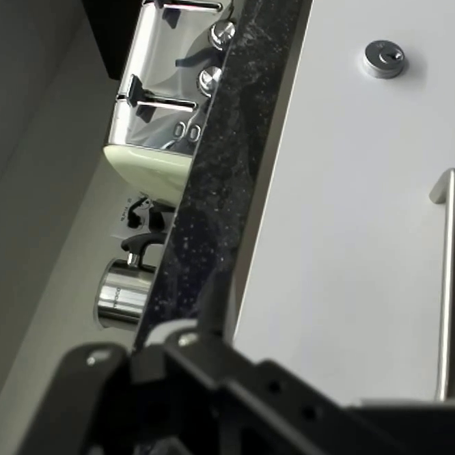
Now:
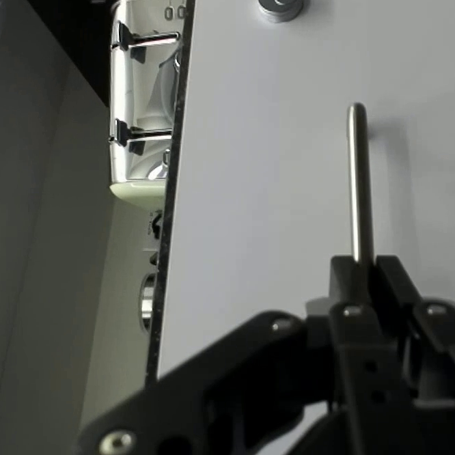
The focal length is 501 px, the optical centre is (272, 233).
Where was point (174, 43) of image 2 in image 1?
[214, 14]
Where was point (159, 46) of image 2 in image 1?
[196, 12]
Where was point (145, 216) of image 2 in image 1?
[124, 195]
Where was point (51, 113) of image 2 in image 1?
[47, 71]
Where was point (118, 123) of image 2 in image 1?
[133, 81]
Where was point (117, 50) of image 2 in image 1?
[149, 6]
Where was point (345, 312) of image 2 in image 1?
on the gripper
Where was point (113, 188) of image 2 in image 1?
[107, 150]
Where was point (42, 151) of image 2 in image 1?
[27, 106]
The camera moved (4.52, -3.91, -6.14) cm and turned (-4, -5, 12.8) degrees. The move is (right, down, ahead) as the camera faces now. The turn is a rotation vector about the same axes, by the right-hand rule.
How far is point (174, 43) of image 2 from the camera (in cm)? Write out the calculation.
In image 1: (214, 14)
Lens distortion: small
Corrected for the turn = (214, 14) rotated by (4, 5, -12.8) degrees = (205, -12)
Parallax in y = -12 - 43 = -55 px
Pixels from centre = -12 - 233 = -245 px
Depth = (focal length * move down - pixels from centre * move ahead) / parallax = (501 * (-3.91) - (-245) * (-6.14)) / (-55) = (-1958.91 - 1504.3) / (-55) = -3463.21 / (-55) = 63.0 cm
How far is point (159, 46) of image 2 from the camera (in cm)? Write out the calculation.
In image 1: (196, 12)
Lens distortion: small
Corrected for the turn = (196, 12) rotated by (4, 5, -12.8) degrees = (186, -9)
Parallax in y = -9 - 46 = -55 px
Pixels from centre = -9 - 233 = -242 px
Depth = (focal length * move down - pixels from centre * move ahead) / parallax = (501 * (-3.91) - (-242) * (-6.14)) / (-55) = (-1958.91 - 1485.88) / (-55) = -3444.79 / (-55) = 62.6 cm
